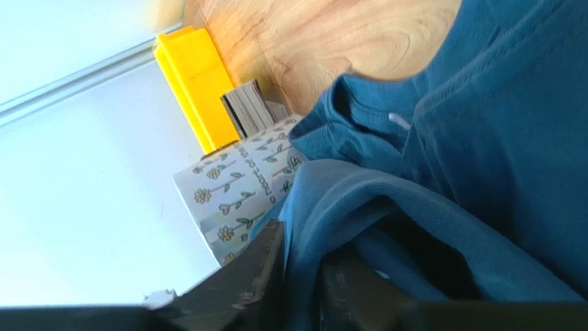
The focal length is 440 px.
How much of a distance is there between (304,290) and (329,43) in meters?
0.18

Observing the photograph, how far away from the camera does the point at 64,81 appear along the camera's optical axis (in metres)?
0.75

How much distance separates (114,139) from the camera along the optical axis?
0.80 meters

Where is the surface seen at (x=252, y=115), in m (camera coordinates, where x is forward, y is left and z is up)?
(0.411, 0.038, 0.047)

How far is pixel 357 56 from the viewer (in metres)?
0.23

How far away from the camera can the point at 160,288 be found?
2.843ft

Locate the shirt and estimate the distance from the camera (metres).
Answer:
(566, 133), 0.113 metres

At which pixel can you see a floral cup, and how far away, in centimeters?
[240,185], 32.1 centimeters

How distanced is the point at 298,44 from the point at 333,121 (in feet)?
0.23

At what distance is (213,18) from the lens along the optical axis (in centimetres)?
51.3

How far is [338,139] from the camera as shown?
0.27 m

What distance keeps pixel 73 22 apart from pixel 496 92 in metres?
0.55

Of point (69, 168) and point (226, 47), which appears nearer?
point (226, 47)

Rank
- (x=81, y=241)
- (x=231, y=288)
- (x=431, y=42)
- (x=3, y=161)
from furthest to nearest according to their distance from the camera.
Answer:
(x=81, y=241)
(x=3, y=161)
(x=431, y=42)
(x=231, y=288)

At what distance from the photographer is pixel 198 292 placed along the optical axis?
0.08 metres

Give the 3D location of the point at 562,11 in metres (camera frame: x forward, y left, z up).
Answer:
(0.102, -0.064, 0.036)

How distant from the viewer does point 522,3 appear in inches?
4.63

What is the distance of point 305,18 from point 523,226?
0.19m

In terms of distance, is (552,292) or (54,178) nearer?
(552,292)
